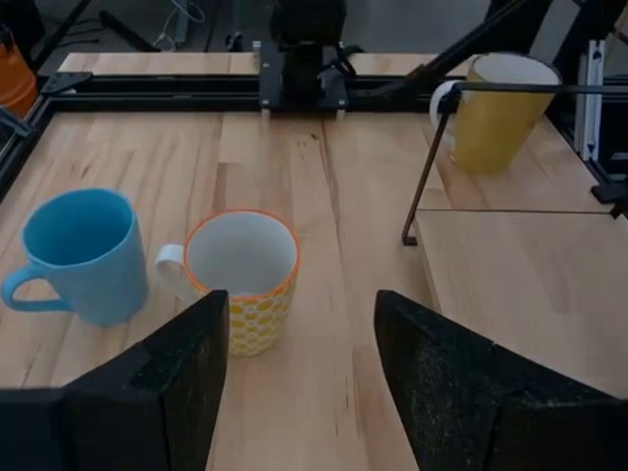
Query: In standard pixel coordinates, does the blue mug at <83, 246> have a smaller x-coordinate than the yellow-dotted mug at <237, 255>?
Result: yes
Query: Two claims: the blue mug at <83, 246> is to the left of the yellow-dotted mug at <237, 255>, or the blue mug at <83, 246> is to the right of the yellow-dotted mug at <237, 255>, from the camera's view. Which direction appears in the true claim: right or left?
Result: left
